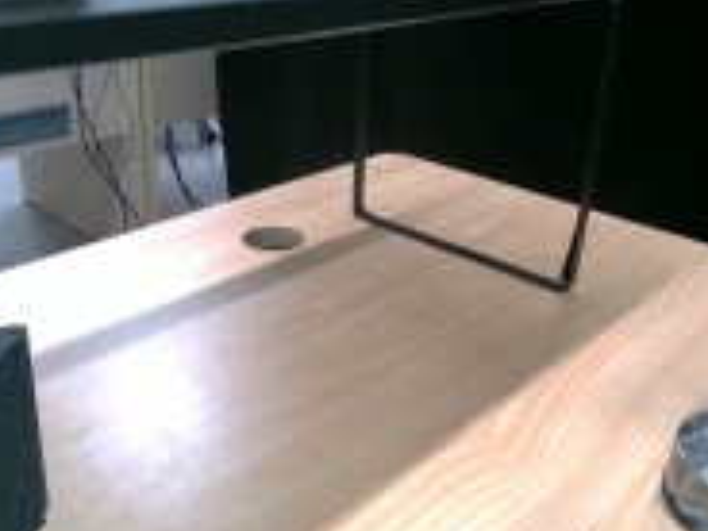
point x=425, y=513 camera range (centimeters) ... 40
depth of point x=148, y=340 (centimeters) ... 54
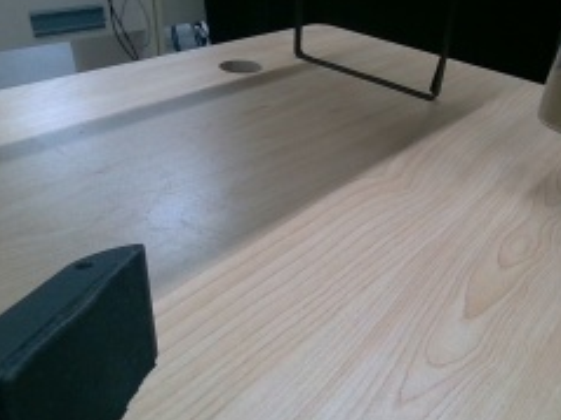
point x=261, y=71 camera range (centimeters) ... 64
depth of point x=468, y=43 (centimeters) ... 125
